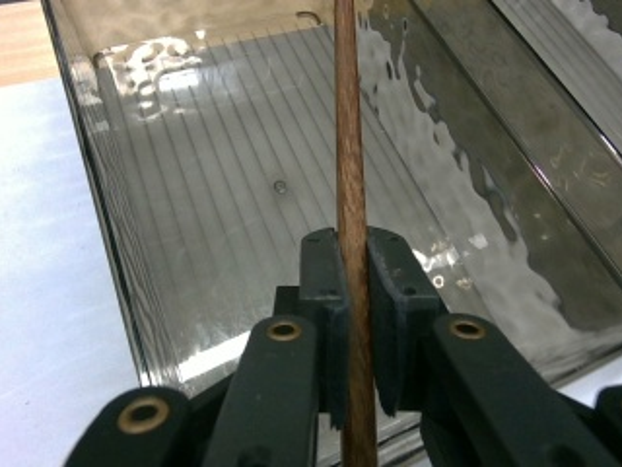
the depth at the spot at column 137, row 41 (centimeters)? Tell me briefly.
It's about 26.0 cm away.
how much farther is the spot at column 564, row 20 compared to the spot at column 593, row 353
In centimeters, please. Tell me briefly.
The spot at column 564, row 20 sits 11.0 cm further back.
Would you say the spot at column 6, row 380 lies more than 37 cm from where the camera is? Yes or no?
No
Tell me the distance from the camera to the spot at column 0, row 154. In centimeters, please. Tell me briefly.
Approximately 22.0 cm.
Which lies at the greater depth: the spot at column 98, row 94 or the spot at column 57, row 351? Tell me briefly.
The spot at column 98, row 94, by depth.
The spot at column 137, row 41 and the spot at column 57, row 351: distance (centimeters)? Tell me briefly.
I get 18.6 cm.
